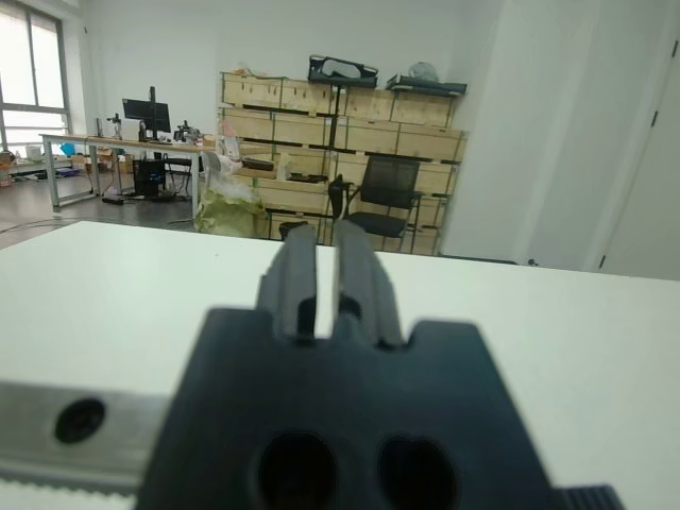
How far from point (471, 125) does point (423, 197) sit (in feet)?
2.156

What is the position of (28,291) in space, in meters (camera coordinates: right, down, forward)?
(-0.355, 0.042, 0.368)

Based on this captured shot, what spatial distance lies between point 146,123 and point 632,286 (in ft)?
12.977

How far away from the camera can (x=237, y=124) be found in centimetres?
296.0

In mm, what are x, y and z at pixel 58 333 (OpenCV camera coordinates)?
(-260, 75, 303)

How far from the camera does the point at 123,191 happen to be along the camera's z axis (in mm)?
3447

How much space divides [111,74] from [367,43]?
3.056 metres

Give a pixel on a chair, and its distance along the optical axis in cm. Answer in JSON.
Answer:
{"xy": [384, 194], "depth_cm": 260.6}

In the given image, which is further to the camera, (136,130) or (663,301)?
(136,130)

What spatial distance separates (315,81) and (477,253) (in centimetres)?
204.0

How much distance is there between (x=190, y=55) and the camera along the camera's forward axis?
11.631 feet

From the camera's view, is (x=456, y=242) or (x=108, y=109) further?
(x=108, y=109)

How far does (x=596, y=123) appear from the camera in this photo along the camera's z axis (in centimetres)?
202.9

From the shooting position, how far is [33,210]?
2.791 m

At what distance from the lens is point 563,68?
2.106m

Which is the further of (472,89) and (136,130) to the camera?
(136,130)

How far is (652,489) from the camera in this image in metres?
0.200

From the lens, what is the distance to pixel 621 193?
6.499 feet
